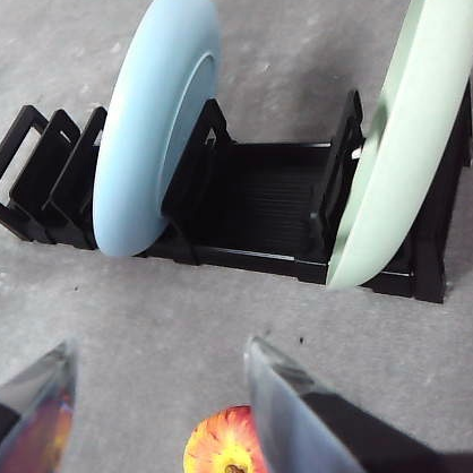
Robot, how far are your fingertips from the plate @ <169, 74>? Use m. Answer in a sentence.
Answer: The plate @ <169, 74> sits 0.199 m from the gripper's fingertips.
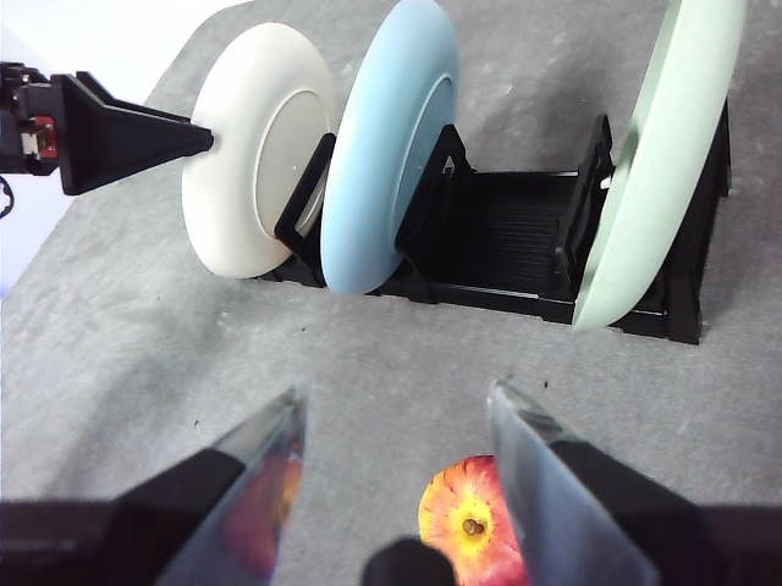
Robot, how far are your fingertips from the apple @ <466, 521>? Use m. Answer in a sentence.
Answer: The apple @ <466, 521> sits 0.163 m from the gripper's fingertips.
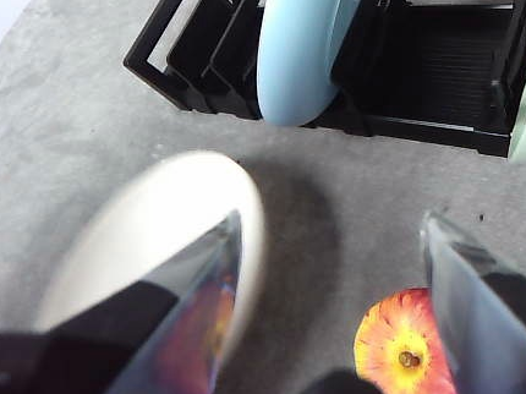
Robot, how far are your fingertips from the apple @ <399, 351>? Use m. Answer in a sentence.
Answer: The apple @ <399, 351> sits 0.162 m from the gripper's fingertips.
